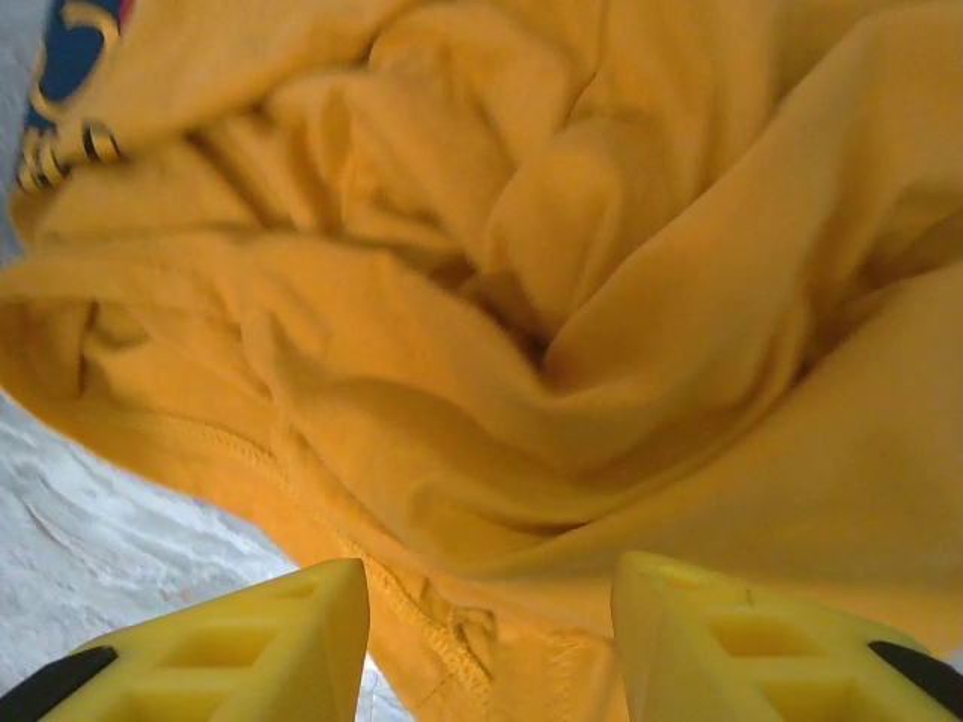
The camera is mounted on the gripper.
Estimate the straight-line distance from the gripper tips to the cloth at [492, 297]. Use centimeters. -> 7.6 cm.
